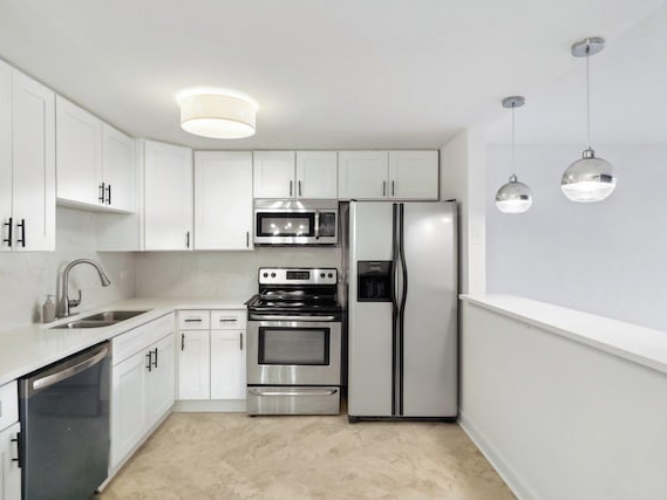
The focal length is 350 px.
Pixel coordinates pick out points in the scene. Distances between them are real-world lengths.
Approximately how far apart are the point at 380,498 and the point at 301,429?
0.91 metres

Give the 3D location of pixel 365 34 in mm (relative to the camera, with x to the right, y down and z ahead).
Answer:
(137, -947, 1553)

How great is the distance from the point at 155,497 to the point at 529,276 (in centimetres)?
352

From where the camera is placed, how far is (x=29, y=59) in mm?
1693

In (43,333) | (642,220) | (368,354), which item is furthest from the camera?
(642,220)

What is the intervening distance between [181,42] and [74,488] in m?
2.20

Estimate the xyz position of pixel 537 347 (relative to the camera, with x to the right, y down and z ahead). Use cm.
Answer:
(106, 51, 187)

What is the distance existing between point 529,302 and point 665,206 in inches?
97.1

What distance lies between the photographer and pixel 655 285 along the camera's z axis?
3.57 m

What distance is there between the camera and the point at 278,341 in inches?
117

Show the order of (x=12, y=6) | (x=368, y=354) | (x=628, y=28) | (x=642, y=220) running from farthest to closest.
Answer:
(x=642, y=220)
(x=368, y=354)
(x=628, y=28)
(x=12, y=6)

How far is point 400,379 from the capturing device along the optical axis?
2869 millimetres

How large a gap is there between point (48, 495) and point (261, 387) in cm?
157

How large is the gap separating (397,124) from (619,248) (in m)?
2.67

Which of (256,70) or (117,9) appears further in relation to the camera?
(256,70)

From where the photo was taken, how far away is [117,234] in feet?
9.69

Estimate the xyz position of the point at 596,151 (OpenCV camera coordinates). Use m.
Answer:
(2.63, -0.99, 3.62)

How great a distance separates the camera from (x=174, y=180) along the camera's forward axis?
3154 mm

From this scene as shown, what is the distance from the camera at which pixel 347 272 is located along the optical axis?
328 cm

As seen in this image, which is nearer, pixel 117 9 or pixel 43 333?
pixel 117 9

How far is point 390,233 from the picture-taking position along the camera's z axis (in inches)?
113

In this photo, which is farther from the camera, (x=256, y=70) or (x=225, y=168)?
(x=225, y=168)

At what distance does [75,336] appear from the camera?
1.90 metres
